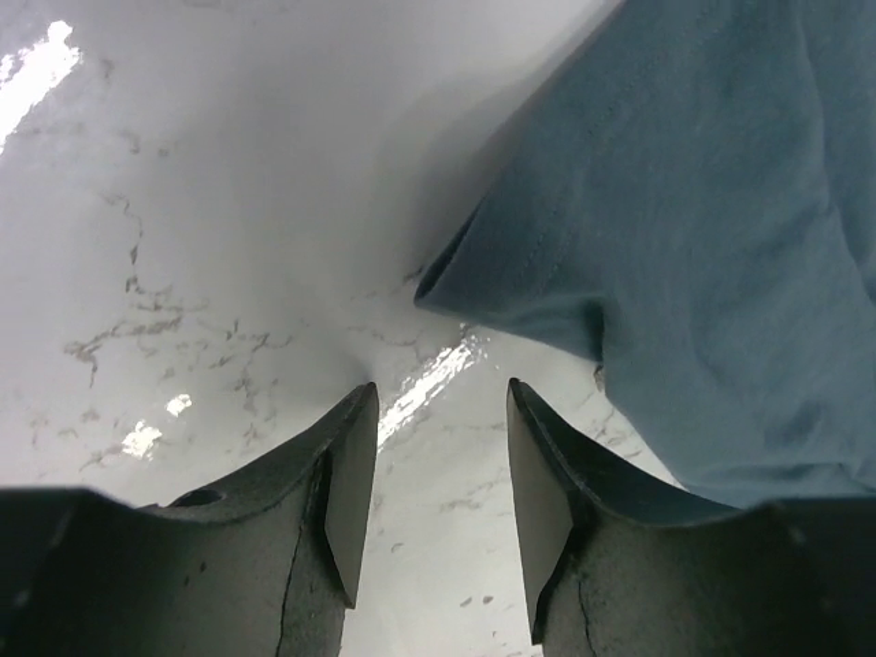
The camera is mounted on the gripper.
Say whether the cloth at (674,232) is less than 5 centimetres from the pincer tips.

no

